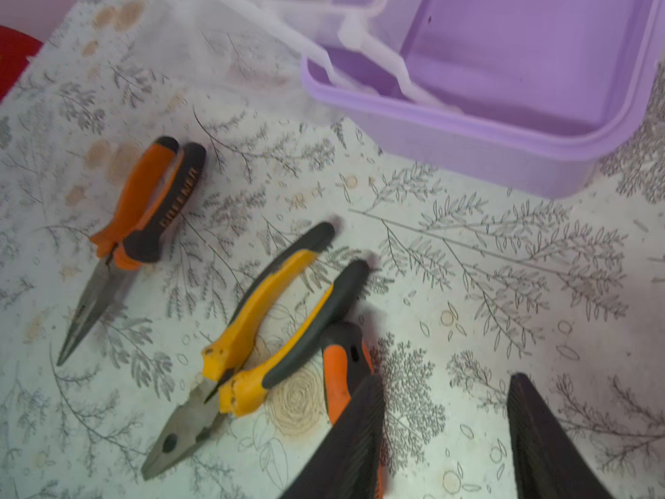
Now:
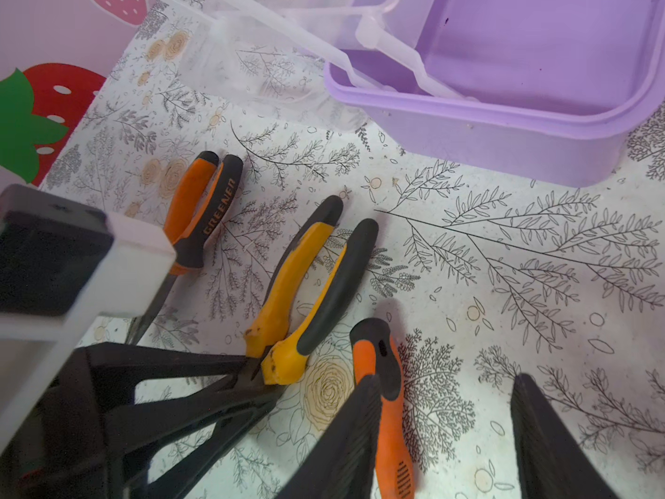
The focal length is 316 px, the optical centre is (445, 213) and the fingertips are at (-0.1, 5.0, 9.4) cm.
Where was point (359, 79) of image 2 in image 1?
[338, 78]
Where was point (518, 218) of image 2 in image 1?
[494, 226]
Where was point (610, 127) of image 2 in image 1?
[587, 150]
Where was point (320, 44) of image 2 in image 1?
[298, 38]
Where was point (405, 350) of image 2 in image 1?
[378, 353]
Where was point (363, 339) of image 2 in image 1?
[335, 344]
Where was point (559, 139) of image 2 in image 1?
[539, 158]
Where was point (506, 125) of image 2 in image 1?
[489, 140]
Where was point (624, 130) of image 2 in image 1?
[600, 154]
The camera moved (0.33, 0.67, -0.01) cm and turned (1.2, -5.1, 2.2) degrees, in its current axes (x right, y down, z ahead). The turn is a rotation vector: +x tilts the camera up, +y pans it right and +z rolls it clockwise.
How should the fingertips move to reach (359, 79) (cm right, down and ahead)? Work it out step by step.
Match in image 1: (338, 78)
Lens distortion: small
Without the rotation = (338, 78) rotated by (-1.2, 5.1, -2.2) degrees = (365, 93)
Disparity in y = 93 − 79 = 14 px
Pixels from centre = 93 − 213 = -120 px
Depth = (focal length × move down − pixels from centre × move ahead) / disparity = (316 × 0.67 − (-120) × (-0.01)) / 14 = (211.72 − 1.2) / 14 = 210.52 / 14 = 15.0 cm
Right of the camera ≈ -4.1 cm
Down from the camera ≈ -6.0 cm
From the fingertips = (right, down, depth) − fingertips = (-4.1, -6.0, 15.0) − (-0.1, 5.0, 9.4) = (-4.0, -11.0, 5.6) cm
Between the fingers? no
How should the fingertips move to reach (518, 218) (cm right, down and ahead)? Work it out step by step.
Match in image 1: (494, 226)
Lens distortion: small
Without the rotation = (494, 226) rotated by (-1.2, 5.1, -2.2) degrees = (524, 230)
Disparity in y = 230 − 218 = 12 px
Pixels from centre = 230 − 213 = 17 px
Depth = (focal length × move down − pixels from centre × move ahead) / disparity = (316 × 0.67 − 17 × (-0.01)) / 12 = (211.72 − (-0.17)) / 12 = 211.89 / 12 = 17.7 cm
Right of the camera = (x − centre x) × depth / focal length = (518 − 445) × 17.7 / 316 = 4.1 cm
Down from the camera = (y − centre y) × depth / focal length = (218 − 213) × 17.7 / 316 = 0.3 cm
From the fingertips = (right, down, depth) − fingertips = (4.1, 0.3, 17.7) − (-0.1, 5.0, 9.4) = (4.2, -4.7, 8.3) cm
Between the fingers? no
